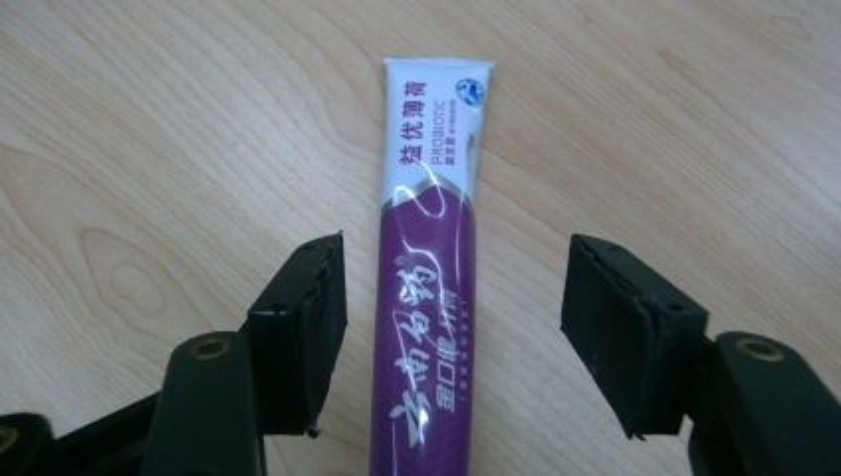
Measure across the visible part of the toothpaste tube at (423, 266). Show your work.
True size ≈ 3.2 cm
Edges: (379, 265), (474, 269)
Apparent size = √((474 − 379)² + (269 − 265)²) = 95 px
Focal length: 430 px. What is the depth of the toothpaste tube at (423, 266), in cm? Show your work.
Depth = focal length × true size / apparent size = 430 × 3.2 / 95 = 14.5 cm
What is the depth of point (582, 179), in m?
0.18
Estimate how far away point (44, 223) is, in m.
0.16
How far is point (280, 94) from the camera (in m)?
0.18
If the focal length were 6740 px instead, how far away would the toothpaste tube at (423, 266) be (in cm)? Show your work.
Depth = focal length × true size / apparent size = 6740 × 3.2 / 95 = 227.0 cm
